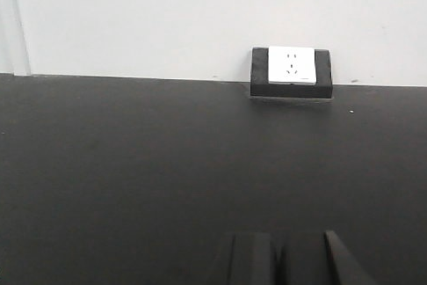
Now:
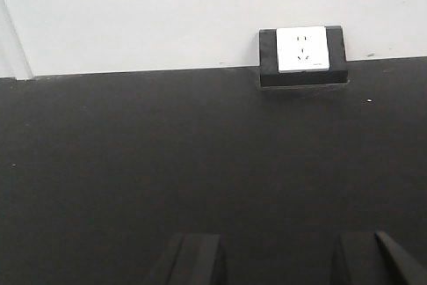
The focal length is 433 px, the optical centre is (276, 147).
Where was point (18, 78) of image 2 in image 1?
[16, 74]
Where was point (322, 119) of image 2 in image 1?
[306, 121]
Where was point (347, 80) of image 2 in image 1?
[331, 96]
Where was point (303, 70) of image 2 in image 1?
[291, 83]
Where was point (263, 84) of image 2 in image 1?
[252, 94]
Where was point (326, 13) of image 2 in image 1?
[316, 36]
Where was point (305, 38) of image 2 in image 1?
[295, 55]
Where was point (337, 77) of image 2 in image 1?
[323, 92]
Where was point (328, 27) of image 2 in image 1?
[316, 50]
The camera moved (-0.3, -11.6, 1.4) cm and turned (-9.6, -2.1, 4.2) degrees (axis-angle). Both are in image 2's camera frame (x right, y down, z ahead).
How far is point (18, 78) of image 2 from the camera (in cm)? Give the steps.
Same point in image 1: (16, 74)
Lens distortion: small
Without the rotation = (16, 74) rotated by (9.6, 2.1, -4.2) degrees = (20, 18)
Disparity in y = 18 - 78 = -60 px
Pixels from centre = 18 - 147 = -129 px
Depth = (focal length × move down - pixels from centre × move ahead) / disparity = (433 × (-11.6) - (-129) × 1.4) / (-60) = (-5022.8 - (-180.6)) / (-60) = -4842.2 / (-60) = 80.7 cm
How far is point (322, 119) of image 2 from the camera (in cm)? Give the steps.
Same point in image 1: (306, 121)
Lens distortion: small
Without the rotation = (306, 121) rotated by (9.6, 2.1, -4.2) degrees = (318, 44)
Disparity in y = 44 - 119 = -75 px
Pixels from centre = 44 - 147 = -103 px
Depth = (focal length × move down - pixels from centre × move ahead) / disparity = (433 × (-11.6) - (-103) × 1.4) / (-75) = (-5022.8 - (-144.2)) / (-75) = -4878.6 / (-75) = 65.0 cm
